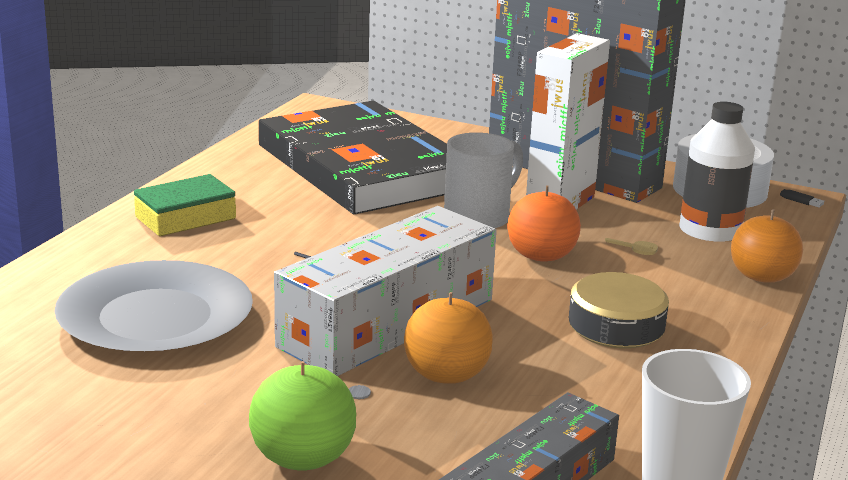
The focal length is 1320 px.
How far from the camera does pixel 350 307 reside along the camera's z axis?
1.06 m

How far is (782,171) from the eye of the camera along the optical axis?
171.4 centimetres

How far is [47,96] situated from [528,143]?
111.9 centimetres

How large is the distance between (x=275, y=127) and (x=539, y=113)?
0.33 meters

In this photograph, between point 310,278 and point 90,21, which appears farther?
point 90,21

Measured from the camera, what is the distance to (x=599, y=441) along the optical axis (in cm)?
95.2

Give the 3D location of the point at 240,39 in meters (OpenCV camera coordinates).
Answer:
(-0.540, -0.590, 3.889)

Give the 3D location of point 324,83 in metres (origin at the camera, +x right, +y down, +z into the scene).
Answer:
(-0.285, -0.449, 3.793)

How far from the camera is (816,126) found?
167.4cm

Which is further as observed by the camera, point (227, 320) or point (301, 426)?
point (227, 320)

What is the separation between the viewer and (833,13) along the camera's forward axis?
5.294 feet

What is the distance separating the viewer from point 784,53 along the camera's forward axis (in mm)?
1656

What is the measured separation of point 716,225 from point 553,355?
0.31 meters

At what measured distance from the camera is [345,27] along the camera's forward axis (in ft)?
12.91

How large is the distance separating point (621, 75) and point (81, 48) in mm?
2728

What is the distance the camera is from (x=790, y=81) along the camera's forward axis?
1.67 metres

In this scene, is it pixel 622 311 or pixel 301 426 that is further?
pixel 622 311
